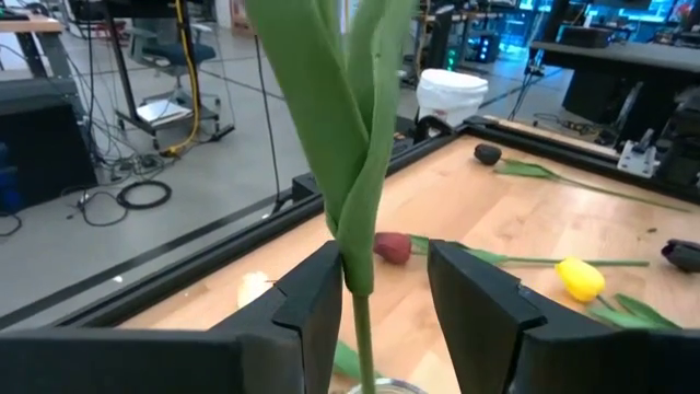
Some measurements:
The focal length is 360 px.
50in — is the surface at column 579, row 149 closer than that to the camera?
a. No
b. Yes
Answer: b
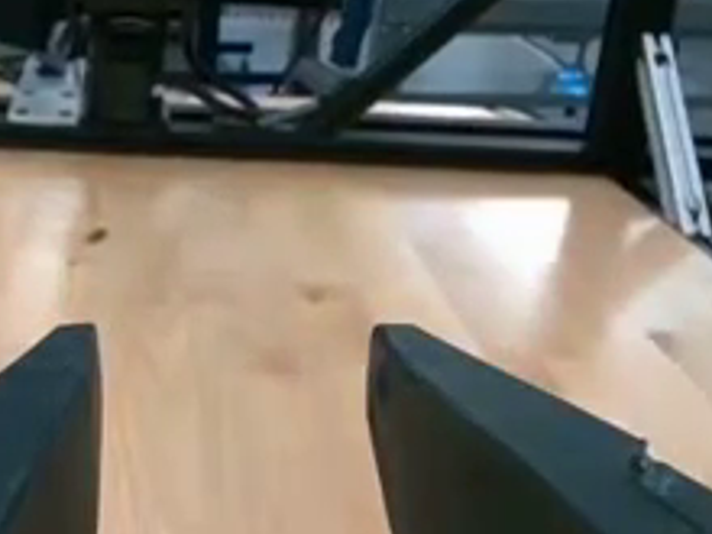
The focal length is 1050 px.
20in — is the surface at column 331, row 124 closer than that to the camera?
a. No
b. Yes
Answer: a
